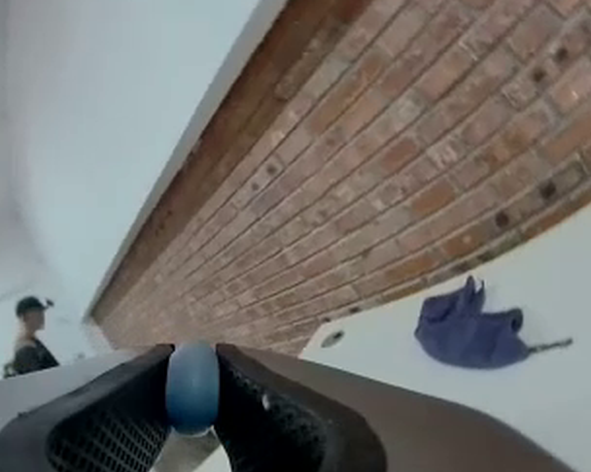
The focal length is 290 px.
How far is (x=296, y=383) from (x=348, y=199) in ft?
2.200

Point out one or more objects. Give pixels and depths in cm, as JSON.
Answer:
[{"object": "knife", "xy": [189, 389], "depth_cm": 8.9}]

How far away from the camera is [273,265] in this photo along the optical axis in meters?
0.943

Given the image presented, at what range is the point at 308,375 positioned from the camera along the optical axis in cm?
8.9

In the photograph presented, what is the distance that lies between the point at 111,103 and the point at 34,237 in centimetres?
272.3

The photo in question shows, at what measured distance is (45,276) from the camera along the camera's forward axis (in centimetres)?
243.9

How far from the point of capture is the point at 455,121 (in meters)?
0.551

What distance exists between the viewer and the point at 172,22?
0.559 meters

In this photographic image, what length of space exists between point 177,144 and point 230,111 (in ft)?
0.581

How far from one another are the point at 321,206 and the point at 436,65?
1.348ft

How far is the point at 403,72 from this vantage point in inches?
21.69

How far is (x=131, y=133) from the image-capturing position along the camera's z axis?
81.0 cm

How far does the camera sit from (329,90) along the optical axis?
24.78 inches

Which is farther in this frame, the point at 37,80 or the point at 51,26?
the point at 37,80

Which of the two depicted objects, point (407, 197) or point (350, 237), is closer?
point (407, 197)

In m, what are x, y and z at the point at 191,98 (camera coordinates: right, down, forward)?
(-0.241, -0.344, 0.644)

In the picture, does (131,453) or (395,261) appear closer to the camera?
(131,453)

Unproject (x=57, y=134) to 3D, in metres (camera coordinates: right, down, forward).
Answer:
(-1.178, -0.514, 1.095)
